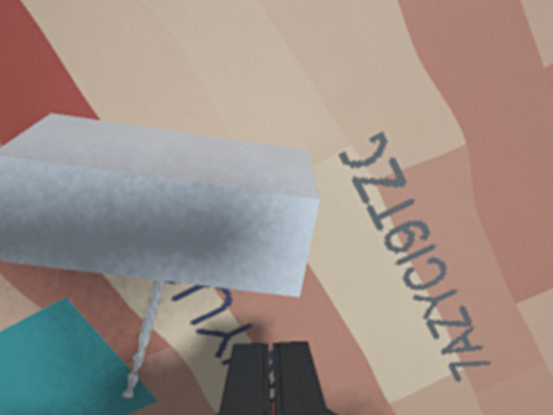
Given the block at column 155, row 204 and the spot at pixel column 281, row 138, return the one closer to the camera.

That's the block at column 155, row 204.

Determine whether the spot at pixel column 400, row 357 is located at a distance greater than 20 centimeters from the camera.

no

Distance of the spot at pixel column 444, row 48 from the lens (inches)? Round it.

It's about 5 inches away.

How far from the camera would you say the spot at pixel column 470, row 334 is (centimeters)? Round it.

The spot at pixel column 470, row 334 sits about 17 centimeters away.

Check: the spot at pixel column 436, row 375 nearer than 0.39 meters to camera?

yes

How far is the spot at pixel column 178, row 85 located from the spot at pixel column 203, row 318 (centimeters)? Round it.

Estimated: 7 centimeters.

